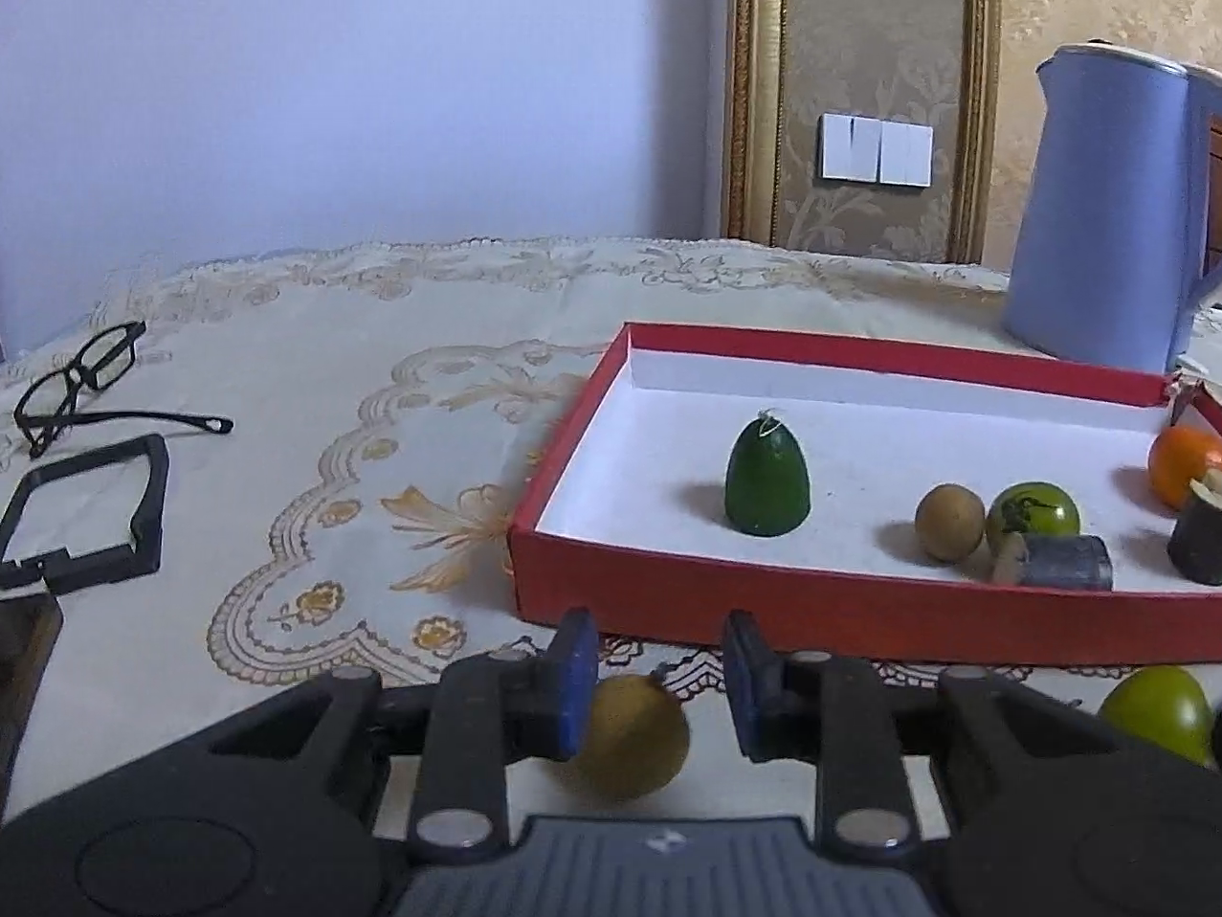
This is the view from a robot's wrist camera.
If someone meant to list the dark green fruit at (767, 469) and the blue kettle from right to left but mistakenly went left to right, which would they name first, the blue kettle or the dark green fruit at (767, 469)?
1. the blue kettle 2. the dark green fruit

2.

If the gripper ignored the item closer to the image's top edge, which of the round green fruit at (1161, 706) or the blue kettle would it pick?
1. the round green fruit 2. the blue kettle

1.

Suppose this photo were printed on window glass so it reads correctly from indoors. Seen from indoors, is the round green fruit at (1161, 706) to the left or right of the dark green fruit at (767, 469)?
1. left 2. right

2.

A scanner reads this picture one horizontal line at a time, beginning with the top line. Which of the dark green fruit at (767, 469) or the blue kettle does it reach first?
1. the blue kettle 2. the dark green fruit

1.

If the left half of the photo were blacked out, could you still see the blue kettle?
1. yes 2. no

1.

